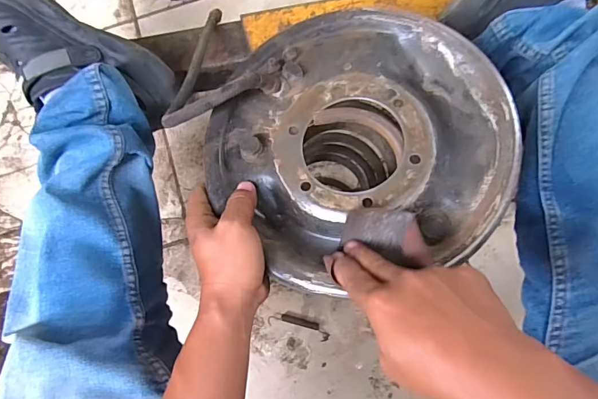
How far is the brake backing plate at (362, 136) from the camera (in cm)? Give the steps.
Opposite edges: (203, 154), (521, 152)
Real span ≈ 28.3 cm
Apparent span = sqrt((521 - 203)^2 + (154 - 152)^2) = 318 px
Focal length ≈ 430 px
Distance = focal length * real span / apparent span = 430 * 28.3 / 318 = 38.3 cm
